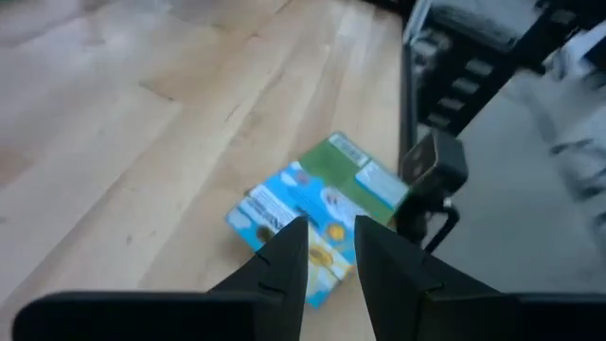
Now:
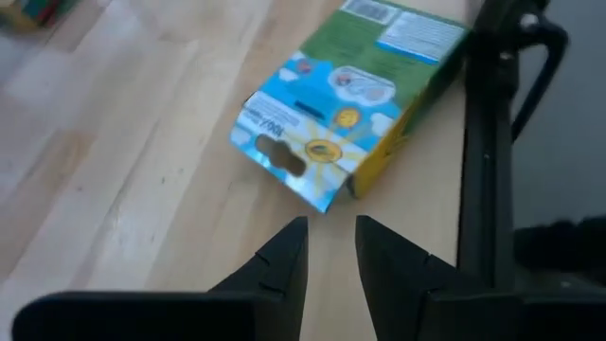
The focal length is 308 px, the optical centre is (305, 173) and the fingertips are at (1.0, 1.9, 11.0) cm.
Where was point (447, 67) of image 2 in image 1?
[396, 213]
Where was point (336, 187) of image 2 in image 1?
[328, 289]
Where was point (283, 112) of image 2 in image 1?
[284, 211]
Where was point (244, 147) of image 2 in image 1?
[243, 231]
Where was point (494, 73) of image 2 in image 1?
[415, 221]
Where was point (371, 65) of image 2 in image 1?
[352, 195]
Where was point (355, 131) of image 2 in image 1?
[342, 244]
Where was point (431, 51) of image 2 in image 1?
[389, 198]
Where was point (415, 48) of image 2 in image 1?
[379, 192]
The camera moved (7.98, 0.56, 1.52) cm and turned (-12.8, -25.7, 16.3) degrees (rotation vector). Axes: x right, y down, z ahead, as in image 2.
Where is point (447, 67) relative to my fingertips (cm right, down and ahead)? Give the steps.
Same point in image 1: (396, 213)
Lens distortion: small
With the camera's turn undone = (396, 213) rotated by (12.8, 25.7, -16.3) degrees = (583, 85)
Disparity in x = 583 - 447 = 136 px
Pixels from centre = 583 - 305 = 278 px
Depth = (focal length * move right - pixels from centre * move ahead) / disparity = (308 * 7.98 - 278 * 1.52) / 136 = (2457.84 - 422.56) / 136 = 2035.28 / 136 = 15.0 cm
Right of the camera = (x - centre x) * depth / focal length = (447 - 305) * 15.0 / 308 = 6.9 cm
Down from the camera = (y - centre y) * depth / focal length = (67 - 173) * 15.0 / 308 = -5.2 cm
From the fingertips = (right, down, depth) - fingertips = (6.9, -5.2, 15.0) - (1.0, 1.9, 11.0) = (5.9, -7.1, 4.0) cm
Between the fingers? no
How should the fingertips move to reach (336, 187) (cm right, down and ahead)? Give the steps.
Same point in image 1: (328, 289)
Lens distortion: small
With the camera's turn undone = (328, 289) rotated by (12.8, 25.7, -16.3) degrees = (503, 195)
Disparity in x = 503 - 336 = 167 px
Pixels from centre = 503 - 305 = 198 px
Depth = (focal length * move right - pixels from centre * move ahead) / disparity = (308 * 7.98 - 198 * 1.52) / 167 = (2457.84 - 300.96) / 167 = 2156.88 / 167 = 12.9 cm
Right of the camera = (x - centre x) * depth / focal length = (336 - 305) * 12.9 / 308 = 1.3 cm
Down from the camera = (y - centre y) * depth / focal length = (187 - 173) * 12.9 / 308 = 0.6 cm
From the fingertips = (right, down, depth) - fingertips = (1.3, 0.6, 12.9) - (1.0, 1.9, 11.0) = (0.3, -1.3, 1.9) cm
Between the fingers? no
